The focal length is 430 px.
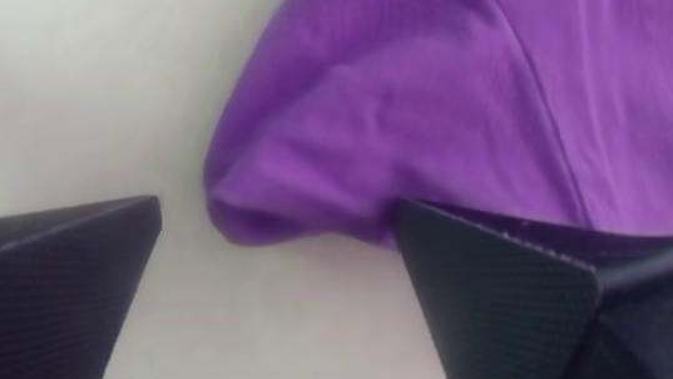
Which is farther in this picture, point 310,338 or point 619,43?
point 310,338

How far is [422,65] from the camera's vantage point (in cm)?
9.6

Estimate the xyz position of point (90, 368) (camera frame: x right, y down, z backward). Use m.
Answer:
(-0.050, 0.042, -0.077)

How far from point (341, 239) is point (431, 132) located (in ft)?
0.203

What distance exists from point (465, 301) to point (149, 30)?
0.124 m

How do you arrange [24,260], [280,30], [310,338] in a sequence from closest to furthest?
[24,260], [280,30], [310,338]

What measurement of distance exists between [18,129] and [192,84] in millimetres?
82

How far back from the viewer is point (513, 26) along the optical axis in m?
0.096

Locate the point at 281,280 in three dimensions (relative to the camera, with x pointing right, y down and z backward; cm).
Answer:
(-2.0, 3.4, -15.8)

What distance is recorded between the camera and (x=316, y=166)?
0.338 ft

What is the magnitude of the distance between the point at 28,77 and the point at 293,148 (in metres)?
0.117

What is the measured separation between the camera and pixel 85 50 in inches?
5.07

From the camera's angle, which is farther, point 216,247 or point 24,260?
point 216,247

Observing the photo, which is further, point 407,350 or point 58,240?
point 407,350

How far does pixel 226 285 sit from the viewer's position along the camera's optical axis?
0.159 m

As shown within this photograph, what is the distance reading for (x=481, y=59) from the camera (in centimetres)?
9.7

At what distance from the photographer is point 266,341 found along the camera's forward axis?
169 mm

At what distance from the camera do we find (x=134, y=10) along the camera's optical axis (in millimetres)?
125

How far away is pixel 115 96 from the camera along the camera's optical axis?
135 millimetres

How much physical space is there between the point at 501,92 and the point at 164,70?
0.105 meters

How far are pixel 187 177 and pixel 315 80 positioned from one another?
68 mm

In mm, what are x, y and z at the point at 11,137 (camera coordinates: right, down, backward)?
(-132, -15, -140)

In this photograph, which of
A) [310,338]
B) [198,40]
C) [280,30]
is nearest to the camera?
[280,30]
